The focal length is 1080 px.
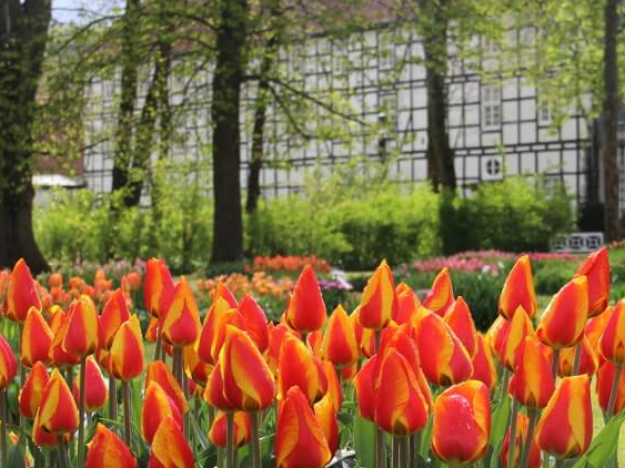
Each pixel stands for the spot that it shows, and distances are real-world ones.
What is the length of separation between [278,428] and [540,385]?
47cm

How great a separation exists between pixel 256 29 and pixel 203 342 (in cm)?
1398

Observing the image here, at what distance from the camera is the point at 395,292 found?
252 cm

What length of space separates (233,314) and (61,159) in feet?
50.1

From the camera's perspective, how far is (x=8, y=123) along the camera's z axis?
15.6m

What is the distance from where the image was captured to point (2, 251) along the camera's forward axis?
1642cm

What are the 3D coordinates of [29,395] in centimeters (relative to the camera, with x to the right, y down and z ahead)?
(-56, 32, 216)

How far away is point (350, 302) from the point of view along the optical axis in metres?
10.2

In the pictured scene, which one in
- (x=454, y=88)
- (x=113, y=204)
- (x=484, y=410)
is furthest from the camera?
(x=454, y=88)

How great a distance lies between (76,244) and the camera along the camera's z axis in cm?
2080

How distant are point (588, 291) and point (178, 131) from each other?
16369 mm

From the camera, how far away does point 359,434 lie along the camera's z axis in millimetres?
2344

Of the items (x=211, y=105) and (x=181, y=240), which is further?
(x=181, y=240)

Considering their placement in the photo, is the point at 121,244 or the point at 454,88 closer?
the point at 121,244

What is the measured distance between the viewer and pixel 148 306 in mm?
2528

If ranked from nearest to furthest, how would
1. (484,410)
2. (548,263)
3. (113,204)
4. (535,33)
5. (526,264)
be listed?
1. (484,410)
2. (526,264)
3. (548,263)
4. (113,204)
5. (535,33)

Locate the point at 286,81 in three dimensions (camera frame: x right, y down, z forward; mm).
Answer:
(-378, -2279, 16364)

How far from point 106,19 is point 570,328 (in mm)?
14744

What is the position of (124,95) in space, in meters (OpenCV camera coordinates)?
(-2.83, -2.09, 16.63)

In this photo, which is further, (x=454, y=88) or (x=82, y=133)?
(x=454, y=88)

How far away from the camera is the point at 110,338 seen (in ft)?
7.86

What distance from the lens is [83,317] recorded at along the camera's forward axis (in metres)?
2.26

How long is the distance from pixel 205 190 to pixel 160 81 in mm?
4873
